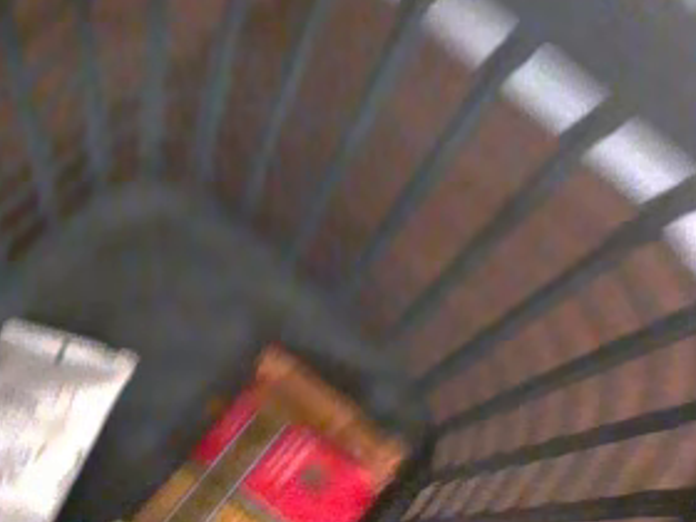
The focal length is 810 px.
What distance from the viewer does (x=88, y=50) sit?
1.111 feet

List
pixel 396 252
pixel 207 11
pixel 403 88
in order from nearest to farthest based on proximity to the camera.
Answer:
pixel 403 88 → pixel 207 11 → pixel 396 252

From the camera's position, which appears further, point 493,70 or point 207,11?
point 207,11

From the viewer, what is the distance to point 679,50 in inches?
9.01

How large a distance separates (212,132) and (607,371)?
21.6 centimetres

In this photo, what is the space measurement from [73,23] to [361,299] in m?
0.19

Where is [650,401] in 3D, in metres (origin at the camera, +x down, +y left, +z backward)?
(0.044, -0.093, -0.254)

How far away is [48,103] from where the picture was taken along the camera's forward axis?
1.123 feet

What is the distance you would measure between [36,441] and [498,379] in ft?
0.69

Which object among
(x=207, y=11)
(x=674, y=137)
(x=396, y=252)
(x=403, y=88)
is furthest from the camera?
(x=396, y=252)

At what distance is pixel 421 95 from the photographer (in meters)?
0.30

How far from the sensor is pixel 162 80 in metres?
0.37

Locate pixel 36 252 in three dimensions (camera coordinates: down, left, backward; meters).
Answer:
(-0.005, 0.163, -0.410)

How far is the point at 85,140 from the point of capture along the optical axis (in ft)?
1.26

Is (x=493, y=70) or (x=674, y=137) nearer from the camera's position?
(x=674, y=137)

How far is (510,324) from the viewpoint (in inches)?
13.20

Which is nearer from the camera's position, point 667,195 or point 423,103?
point 667,195

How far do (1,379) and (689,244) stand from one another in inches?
11.74

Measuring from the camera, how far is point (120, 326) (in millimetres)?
415

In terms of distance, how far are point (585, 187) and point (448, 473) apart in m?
0.16

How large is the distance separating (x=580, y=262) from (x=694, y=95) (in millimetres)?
76

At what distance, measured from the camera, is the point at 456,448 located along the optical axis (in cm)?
37.6

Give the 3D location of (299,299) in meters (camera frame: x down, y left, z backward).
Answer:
(0.021, 0.027, -0.439)
